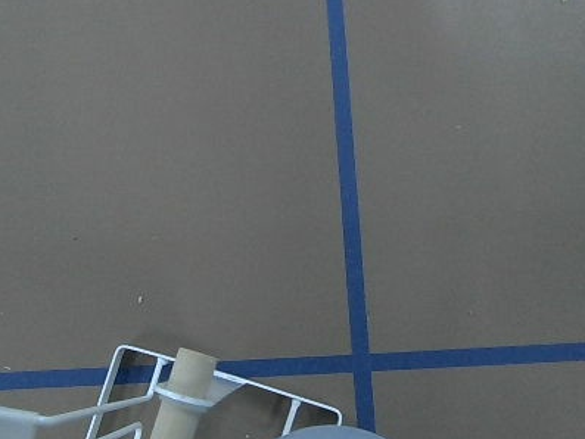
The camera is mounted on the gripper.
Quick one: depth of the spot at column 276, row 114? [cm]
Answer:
roughly 42.0 centimeters
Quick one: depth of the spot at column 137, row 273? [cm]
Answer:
roughly 40.2 centimeters
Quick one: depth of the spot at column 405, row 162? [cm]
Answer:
roughly 41.3 centimeters
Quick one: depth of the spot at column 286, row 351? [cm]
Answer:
roughly 39.2 centimeters
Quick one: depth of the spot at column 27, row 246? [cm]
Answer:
roughly 40.6 centimeters
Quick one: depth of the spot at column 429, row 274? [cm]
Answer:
roughly 40.0 centimeters
